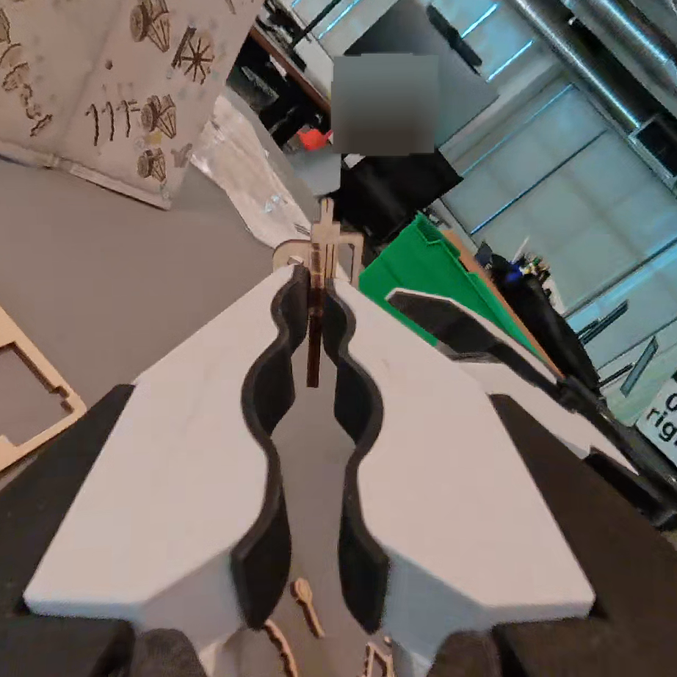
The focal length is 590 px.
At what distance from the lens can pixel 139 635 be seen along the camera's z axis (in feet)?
0.205

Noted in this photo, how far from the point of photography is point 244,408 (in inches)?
3.57

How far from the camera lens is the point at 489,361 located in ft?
0.759

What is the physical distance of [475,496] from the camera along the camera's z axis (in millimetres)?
78

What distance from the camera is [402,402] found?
9.3cm

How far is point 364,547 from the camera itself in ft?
0.235

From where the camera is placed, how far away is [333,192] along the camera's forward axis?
3.268m

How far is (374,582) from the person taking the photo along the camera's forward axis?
0.238 feet
